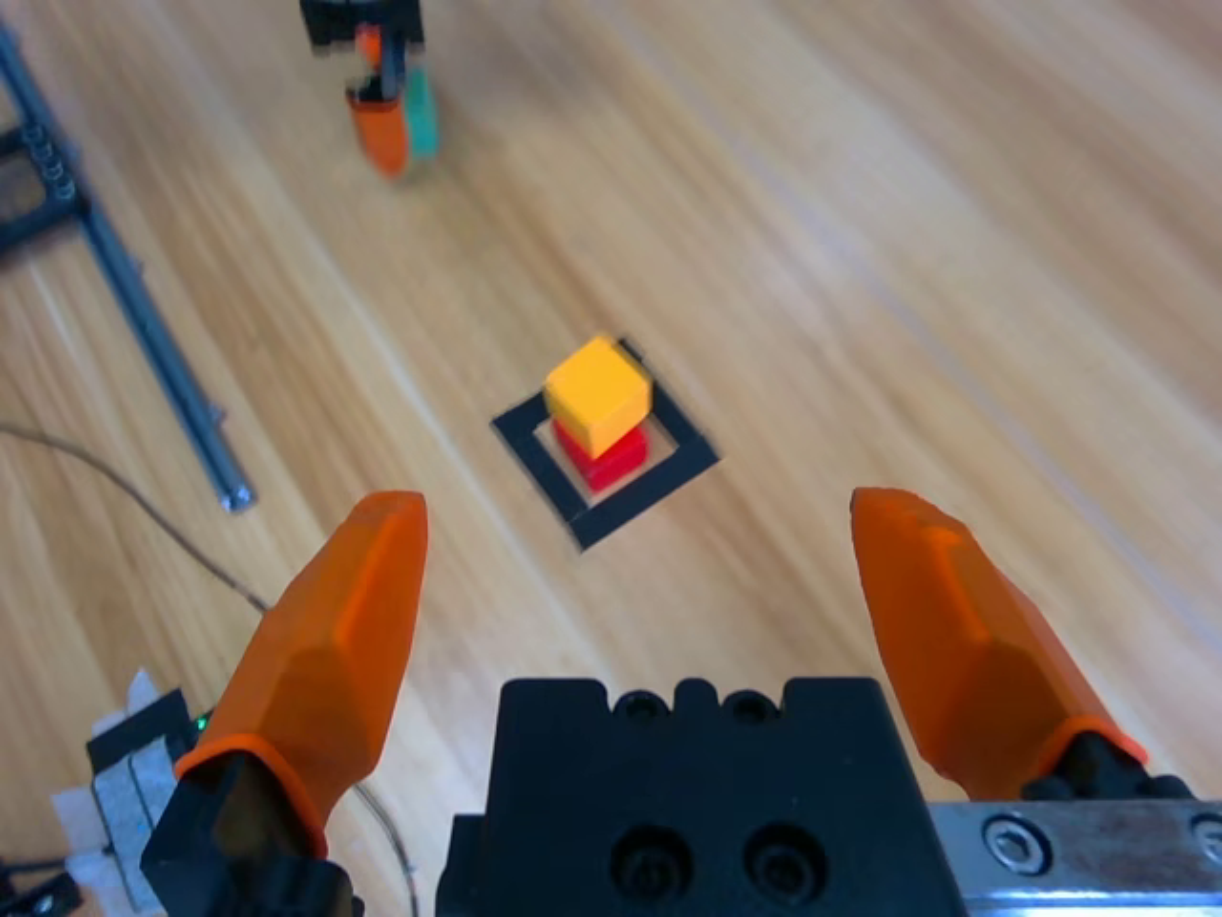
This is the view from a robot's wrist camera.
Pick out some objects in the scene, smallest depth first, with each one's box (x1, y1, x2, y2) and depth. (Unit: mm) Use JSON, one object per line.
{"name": "yellow cube", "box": [544, 336, 651, 458], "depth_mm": 379}
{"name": "red cube", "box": [552, 420, 649, 493], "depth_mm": 428}

